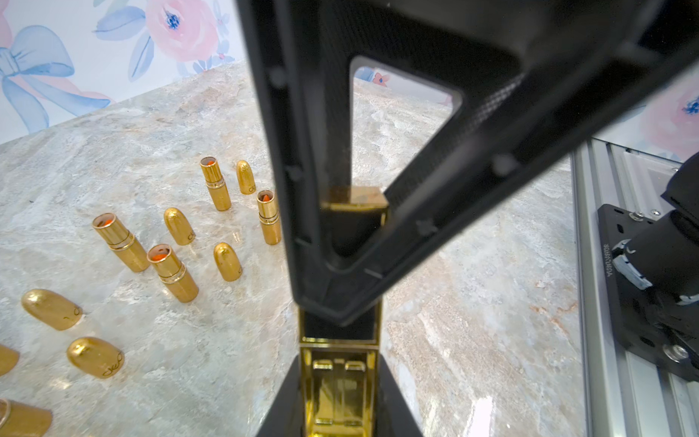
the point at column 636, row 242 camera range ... 28 centimeters
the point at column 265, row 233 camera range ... 26 centimeters
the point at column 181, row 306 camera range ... 22 centimeters
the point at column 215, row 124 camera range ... 41 centimeters
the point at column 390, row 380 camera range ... 7 centimeters
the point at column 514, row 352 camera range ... 22 centimeters
